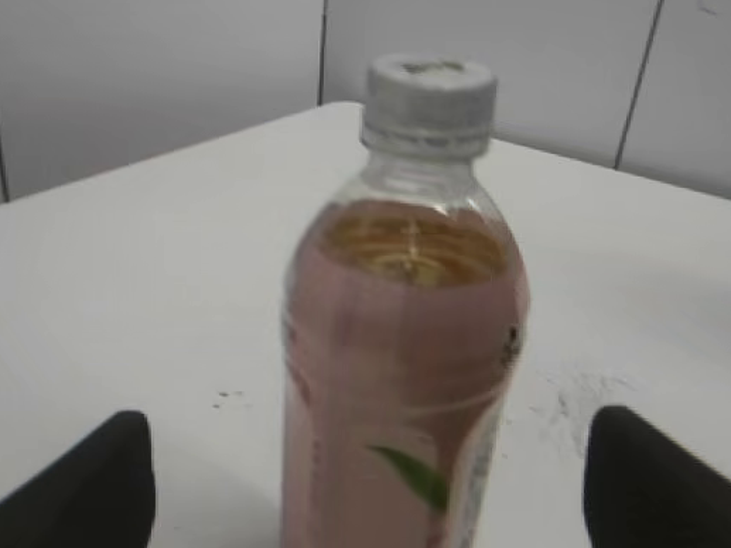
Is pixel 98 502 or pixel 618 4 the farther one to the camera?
pixel 618 4

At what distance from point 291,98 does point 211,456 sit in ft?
2.103

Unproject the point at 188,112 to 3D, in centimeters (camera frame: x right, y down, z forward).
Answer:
(-20.0, -18.3, 78.1)

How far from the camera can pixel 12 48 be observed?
0.612m

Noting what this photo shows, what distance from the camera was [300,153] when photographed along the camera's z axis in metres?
0.696

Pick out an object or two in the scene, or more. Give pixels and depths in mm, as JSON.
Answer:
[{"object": "bottle", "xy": [398, 407], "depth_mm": 161}]

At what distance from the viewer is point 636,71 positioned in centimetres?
67.4

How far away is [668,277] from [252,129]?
0.443 meters

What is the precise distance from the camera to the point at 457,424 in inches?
6.60

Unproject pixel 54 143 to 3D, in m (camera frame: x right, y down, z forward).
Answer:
(-0.303, -0.128, 0.675)

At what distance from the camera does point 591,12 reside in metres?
0.677

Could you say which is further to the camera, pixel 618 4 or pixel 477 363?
pixel 618 4

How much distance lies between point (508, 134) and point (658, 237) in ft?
0.828

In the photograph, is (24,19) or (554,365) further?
(24,19)

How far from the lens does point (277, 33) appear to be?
831 mm

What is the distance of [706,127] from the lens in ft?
2.179

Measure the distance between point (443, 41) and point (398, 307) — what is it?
68.9 cm

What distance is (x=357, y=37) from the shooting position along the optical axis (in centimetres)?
85.3
